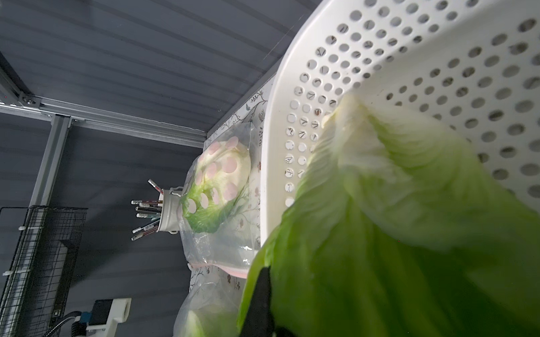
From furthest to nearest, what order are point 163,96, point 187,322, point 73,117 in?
point 73,117, point 163,96, point 187,322

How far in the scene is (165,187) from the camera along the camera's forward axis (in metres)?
0.738

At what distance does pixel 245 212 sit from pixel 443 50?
0.349 metres

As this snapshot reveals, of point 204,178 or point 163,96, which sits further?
point 163,96

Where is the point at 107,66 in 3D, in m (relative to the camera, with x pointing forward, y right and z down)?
(0.450, -0.321, -0.190)

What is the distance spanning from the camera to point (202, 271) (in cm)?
58.0

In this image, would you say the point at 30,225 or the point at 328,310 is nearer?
the point at 328,310

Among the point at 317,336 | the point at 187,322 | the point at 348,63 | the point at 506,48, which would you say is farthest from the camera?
the point at 187,322

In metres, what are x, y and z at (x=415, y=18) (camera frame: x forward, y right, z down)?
(0.136, 0.094, -0.090)

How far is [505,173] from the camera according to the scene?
118 millimetres

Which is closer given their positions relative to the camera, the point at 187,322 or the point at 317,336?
the point at 317,336

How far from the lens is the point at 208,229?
0.435m

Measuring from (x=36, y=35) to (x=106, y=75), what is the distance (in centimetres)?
11.3

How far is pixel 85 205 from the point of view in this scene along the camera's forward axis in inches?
24.90

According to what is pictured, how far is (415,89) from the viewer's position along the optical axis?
6.36 inches

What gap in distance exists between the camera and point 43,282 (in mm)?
569

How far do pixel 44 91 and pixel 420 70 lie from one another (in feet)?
2.509

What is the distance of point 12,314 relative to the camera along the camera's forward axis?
21.00 inches

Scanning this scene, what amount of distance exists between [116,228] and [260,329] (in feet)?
2.421

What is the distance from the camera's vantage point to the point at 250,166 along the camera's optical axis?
15.54 inches

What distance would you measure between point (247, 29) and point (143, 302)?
71.3 centimetres

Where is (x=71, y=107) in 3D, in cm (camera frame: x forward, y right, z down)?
(60.9, -52.0, -15.1)

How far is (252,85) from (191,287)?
0.525 metres
